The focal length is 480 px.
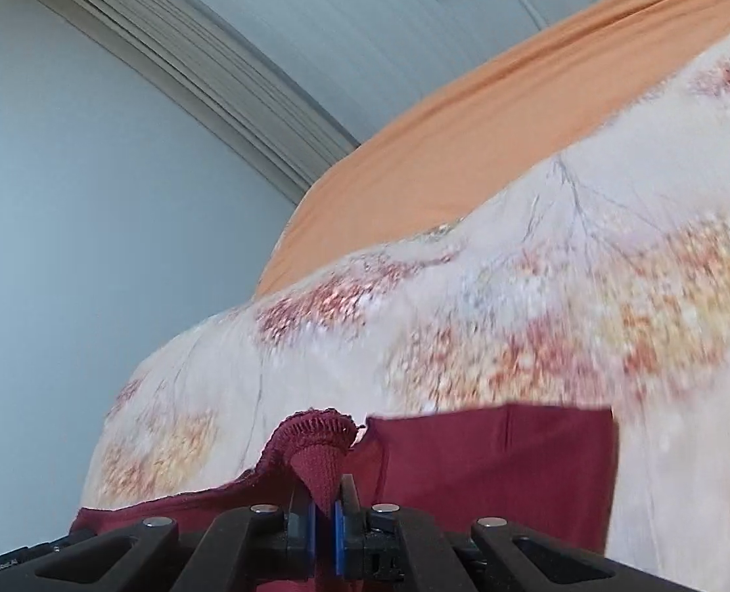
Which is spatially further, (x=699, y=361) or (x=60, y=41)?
(x=60, y=41)

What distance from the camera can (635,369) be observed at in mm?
242

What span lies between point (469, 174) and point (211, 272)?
155.3cm

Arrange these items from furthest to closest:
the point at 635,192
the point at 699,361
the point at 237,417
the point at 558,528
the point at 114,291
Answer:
the point at 114,291, the point at 237,417, the point at 635,192, the point at 699,361, the point at 558,528

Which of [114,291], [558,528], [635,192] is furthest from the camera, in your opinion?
[114,291]

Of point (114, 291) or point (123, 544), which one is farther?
point (114, 291)

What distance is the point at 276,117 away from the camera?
228.6cm

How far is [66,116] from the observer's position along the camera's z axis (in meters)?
1.76

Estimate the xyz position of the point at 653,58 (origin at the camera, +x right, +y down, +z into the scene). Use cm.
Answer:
(45.3, -38.8, 60.7)

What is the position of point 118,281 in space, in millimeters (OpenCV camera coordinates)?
(-938, -79, 1711)

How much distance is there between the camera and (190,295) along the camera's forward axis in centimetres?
193.8

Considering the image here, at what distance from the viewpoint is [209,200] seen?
220.4 centimetres

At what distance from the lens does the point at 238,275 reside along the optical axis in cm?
216.4

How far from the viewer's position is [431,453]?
0.921ft

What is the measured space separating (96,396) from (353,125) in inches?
66.21

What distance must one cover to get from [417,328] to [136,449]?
447 millimetres

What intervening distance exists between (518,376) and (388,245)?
0.988ft

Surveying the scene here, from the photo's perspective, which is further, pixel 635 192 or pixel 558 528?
pixel 635 192

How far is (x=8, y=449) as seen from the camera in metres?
1.18

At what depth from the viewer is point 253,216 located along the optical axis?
2.37 metres

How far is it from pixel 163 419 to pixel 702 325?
23.41 inches

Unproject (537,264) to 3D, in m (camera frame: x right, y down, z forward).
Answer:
(0.125, -0.025, 0.339)

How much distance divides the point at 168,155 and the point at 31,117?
2.251ft
